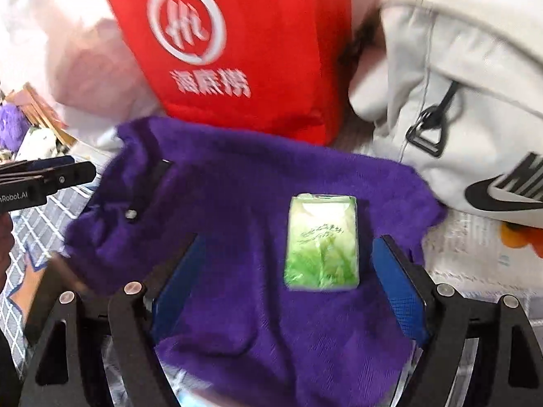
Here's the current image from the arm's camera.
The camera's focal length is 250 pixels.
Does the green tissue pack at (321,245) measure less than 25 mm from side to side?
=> No
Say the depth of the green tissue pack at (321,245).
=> 175 mm
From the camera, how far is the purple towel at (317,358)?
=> 140 mm
